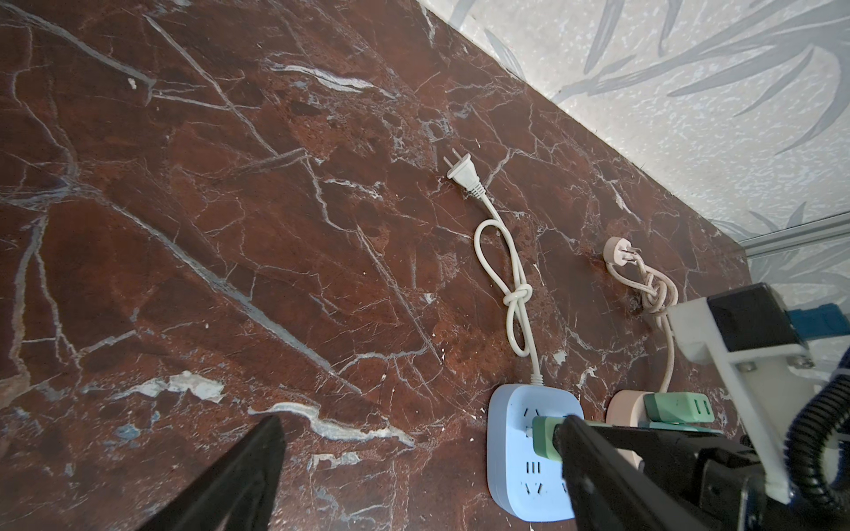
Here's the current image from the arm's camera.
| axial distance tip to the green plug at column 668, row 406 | 6.1 inches |
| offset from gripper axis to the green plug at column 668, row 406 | right 10.3 inches / down 7.0 inches |
